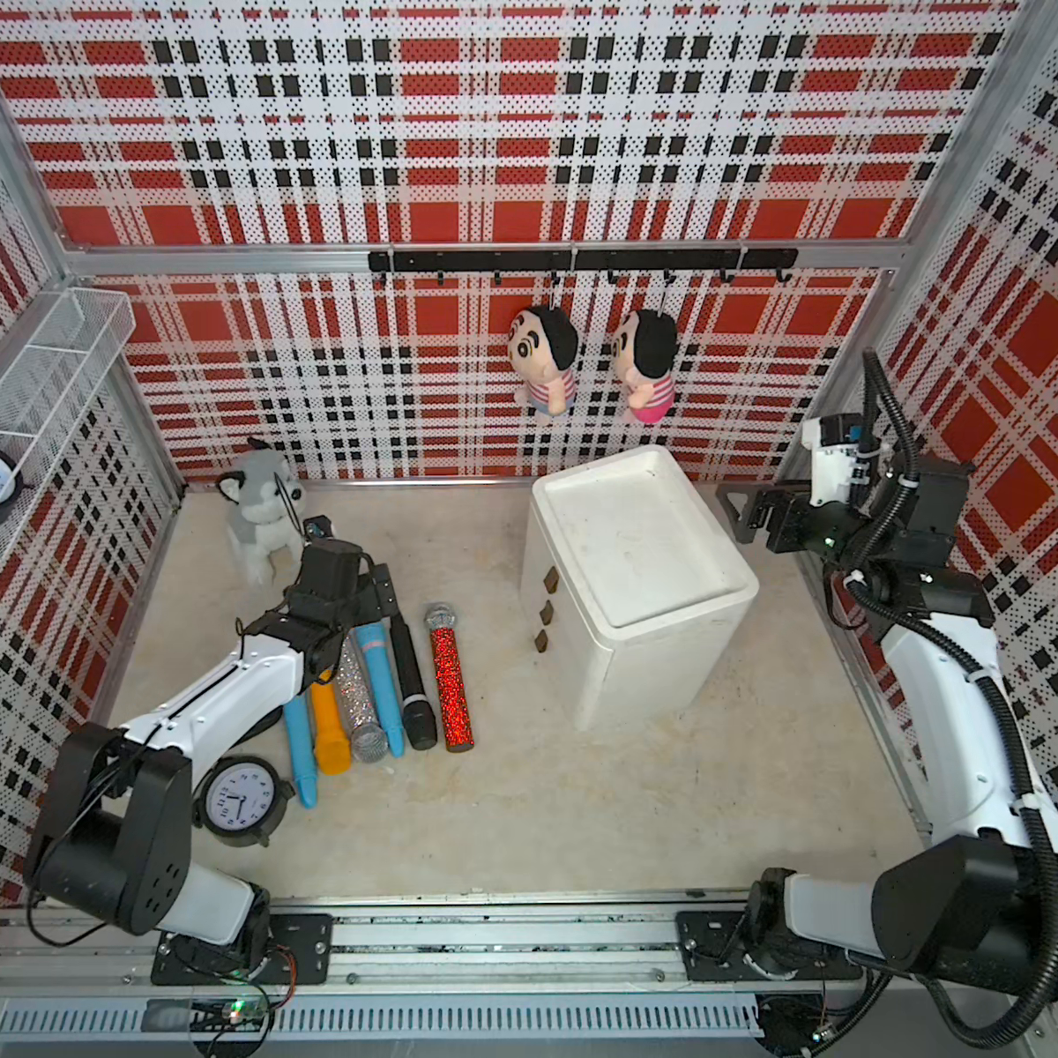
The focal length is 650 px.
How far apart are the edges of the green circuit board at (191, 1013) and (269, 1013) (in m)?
0.107
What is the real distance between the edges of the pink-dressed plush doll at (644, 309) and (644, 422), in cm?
17.0
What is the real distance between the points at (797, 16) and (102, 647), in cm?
125.9
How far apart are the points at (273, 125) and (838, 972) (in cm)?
119.9
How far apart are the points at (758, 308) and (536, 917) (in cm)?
93.0
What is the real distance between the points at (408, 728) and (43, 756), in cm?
50.2
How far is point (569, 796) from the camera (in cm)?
87.2
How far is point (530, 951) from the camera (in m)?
0.760
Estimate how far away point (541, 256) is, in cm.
90.2
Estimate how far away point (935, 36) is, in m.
0.740
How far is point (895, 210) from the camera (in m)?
0.887
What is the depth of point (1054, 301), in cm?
71.4
